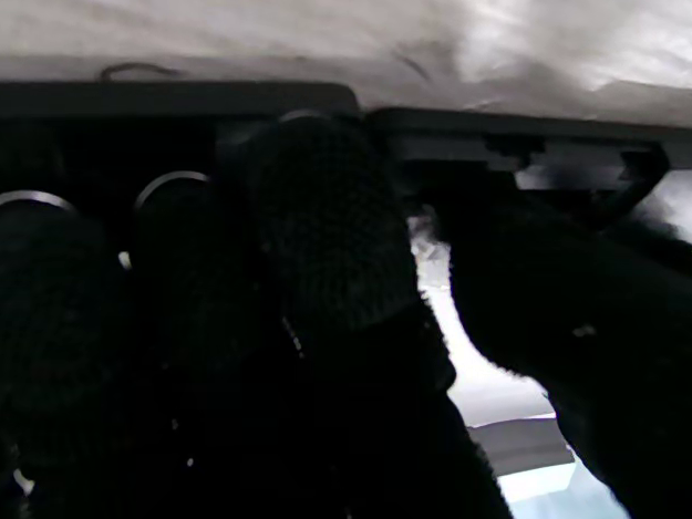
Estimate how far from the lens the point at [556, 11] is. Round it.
8 cm.
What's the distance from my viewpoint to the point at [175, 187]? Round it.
7 cm.
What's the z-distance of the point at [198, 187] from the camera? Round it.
7 cm.
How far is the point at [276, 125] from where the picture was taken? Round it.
7 cm.
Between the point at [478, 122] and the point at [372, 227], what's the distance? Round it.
3 cm.
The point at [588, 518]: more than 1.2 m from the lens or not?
Nope.
